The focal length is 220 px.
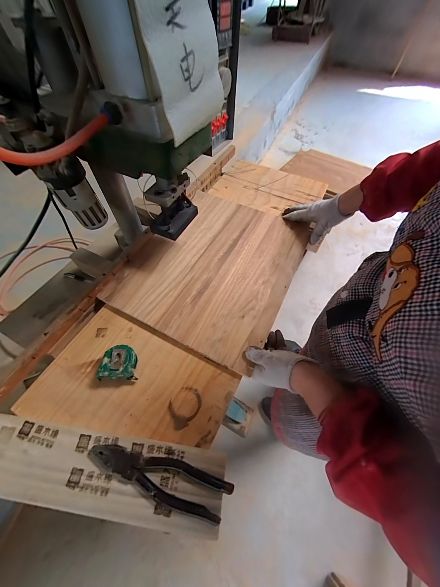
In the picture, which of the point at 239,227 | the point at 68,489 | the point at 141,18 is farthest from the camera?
the point at 239,227

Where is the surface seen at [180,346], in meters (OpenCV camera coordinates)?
(-0.076, 0.100, 0.421)

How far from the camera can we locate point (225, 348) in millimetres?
404

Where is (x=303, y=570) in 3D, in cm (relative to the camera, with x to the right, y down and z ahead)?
(29.5, 97.8, 78.1)

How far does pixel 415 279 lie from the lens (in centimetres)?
20.3

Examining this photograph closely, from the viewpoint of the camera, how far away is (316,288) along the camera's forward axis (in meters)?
1.443

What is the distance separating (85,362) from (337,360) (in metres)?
0.429

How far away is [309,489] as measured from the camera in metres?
0.867

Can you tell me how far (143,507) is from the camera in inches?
11.34

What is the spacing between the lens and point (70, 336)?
1.448 ft

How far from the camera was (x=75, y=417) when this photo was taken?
0.355 metres

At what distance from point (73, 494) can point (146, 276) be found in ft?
1.192

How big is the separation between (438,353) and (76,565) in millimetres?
1236

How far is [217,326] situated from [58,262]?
3.625 ft

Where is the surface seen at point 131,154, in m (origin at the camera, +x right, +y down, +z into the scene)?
(-0.122, -0.192, 0.305)

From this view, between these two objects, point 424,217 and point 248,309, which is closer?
point 424,217

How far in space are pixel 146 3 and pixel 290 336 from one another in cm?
128.9

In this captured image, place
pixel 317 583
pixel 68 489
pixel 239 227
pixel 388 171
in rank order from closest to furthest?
pixel 68 489 < pixel 388 171 < pixel 239 227 < pixel 317 583

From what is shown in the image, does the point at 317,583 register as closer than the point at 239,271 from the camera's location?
No

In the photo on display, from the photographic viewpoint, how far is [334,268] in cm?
154.0

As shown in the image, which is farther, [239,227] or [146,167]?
[239,227]

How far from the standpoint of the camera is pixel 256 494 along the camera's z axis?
879mm

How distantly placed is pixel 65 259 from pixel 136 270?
88.6 centimetres
